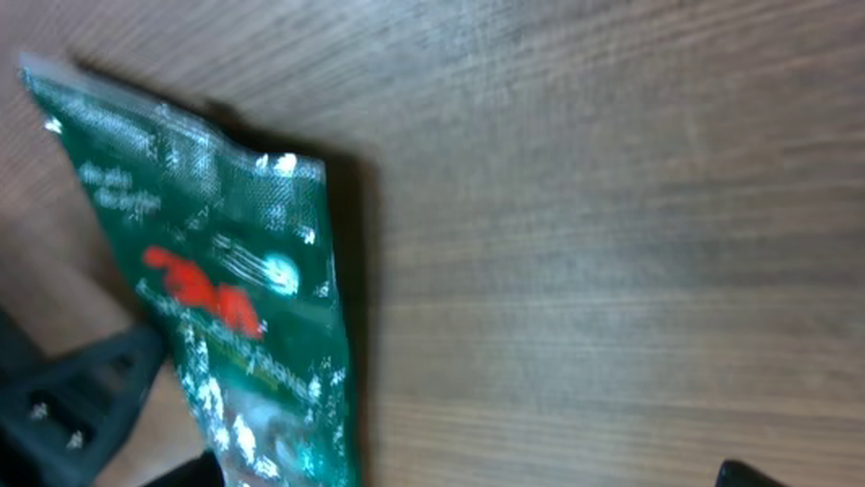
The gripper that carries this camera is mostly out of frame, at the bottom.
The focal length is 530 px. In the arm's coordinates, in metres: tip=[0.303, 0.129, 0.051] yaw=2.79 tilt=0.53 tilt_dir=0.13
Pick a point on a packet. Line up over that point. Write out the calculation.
Packet: at (210, 208)
Where the gripper would land: (579, 290)
Error right in the image ≈ -0.132 m
Error up in the image ≈ -0.006 m (measured parallel to the ground, though from here the point appears above the landing spot)
Image right, in the arm's axes = (cos(yaw), sin(yaw)) = (cos(2.79), sin(2.79)) = (-0.939, 0.344)
Image up, in the arm's axes = (-sin(yaw), cos(yaw)) = (-0.344, -0.939)
Move = error right × image right + error up × image up = -0.132 × (-0.939, 0.344) + (-0.006) × (-0.344, -0.939) = (0.126, -0.040) m
Goal = tip + move = (0.303, 0.129) + (0.126, -0.040) = (0.429, 0.089) m
Distance to move = √(0.126² + (-0.040)²) = 0.132 m
Lined up before the move (within 0.02 m)? 0.132 ≥ 0.02, so no
